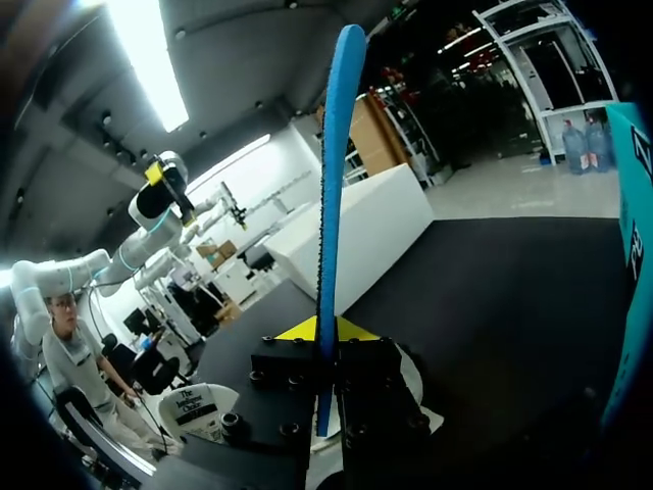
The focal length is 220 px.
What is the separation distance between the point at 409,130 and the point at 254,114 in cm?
370.5

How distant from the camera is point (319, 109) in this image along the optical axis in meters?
4.468

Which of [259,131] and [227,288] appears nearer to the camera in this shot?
[227,288]

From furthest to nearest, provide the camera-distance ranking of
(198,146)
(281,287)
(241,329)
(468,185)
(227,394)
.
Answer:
(198,146)
(468,185)
(281,287)
(241,329)
(227,394)

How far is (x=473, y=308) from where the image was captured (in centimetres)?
20.1

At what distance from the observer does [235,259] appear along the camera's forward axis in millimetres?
3673

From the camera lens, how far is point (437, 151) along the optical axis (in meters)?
2.995

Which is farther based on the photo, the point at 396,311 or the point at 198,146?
the point at 198,146

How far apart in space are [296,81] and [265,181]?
2456 mm

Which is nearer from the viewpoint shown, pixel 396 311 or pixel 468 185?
pixel 396 311

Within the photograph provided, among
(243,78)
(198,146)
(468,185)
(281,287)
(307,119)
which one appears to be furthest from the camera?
(307,119)

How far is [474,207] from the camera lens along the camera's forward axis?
1809 millimetres

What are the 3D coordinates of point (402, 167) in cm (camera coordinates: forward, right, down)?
(39.7, 14.8, -14.5)

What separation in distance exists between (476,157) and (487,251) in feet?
12.230

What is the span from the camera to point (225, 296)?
3.989 meters

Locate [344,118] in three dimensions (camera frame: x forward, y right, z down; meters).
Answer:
(0.061, 0.005, -0.039)

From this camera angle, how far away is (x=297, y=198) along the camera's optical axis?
16.066ft

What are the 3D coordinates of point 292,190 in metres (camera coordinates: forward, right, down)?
(4.856, -0.829, -1.161)

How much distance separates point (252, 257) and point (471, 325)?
1.693 m

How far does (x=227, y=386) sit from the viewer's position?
0.324 m

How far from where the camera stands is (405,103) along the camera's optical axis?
2652mm

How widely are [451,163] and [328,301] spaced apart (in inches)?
150.86

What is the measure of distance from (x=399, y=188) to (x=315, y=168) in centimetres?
493.7
